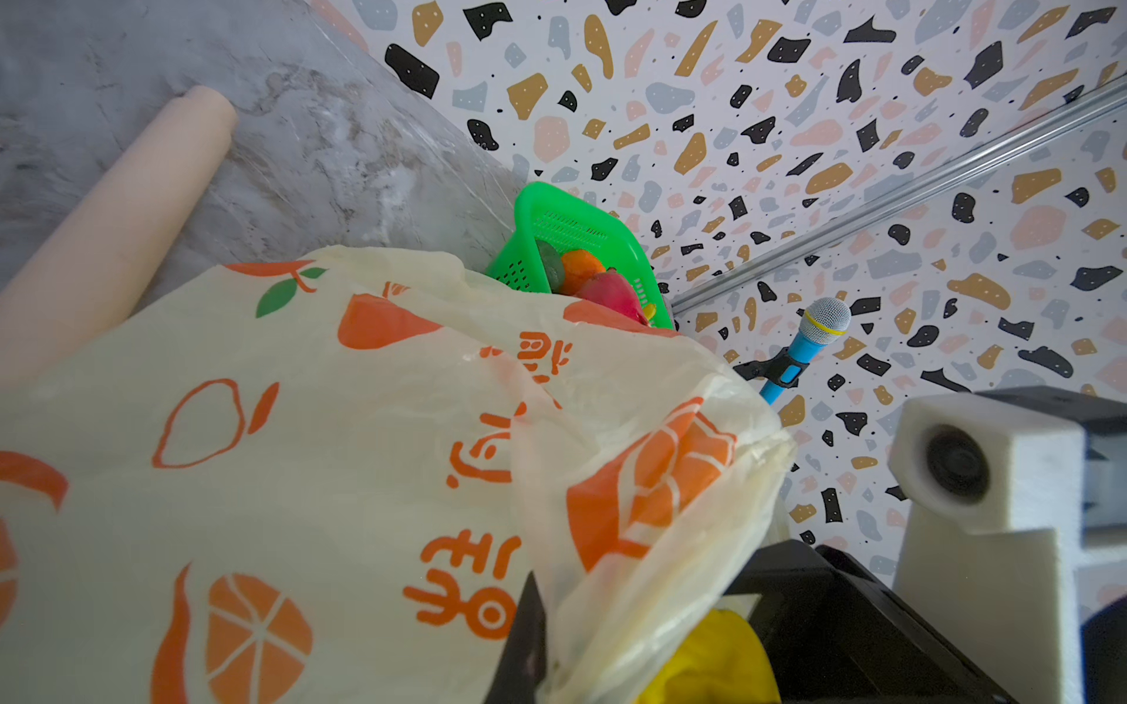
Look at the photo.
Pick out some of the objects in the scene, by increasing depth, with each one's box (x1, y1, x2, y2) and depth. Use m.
1. green plastic basket: [486, 182, 674, 330]; 0.393 m
2. pink toy fruit: [575, 270, 649, 326]; 0.399 m
3. orange toy fruit: [559, 250, 606, 296]; 0.459 m
4. blue microphone: [761, 297, 851, 404]; 0.501 m

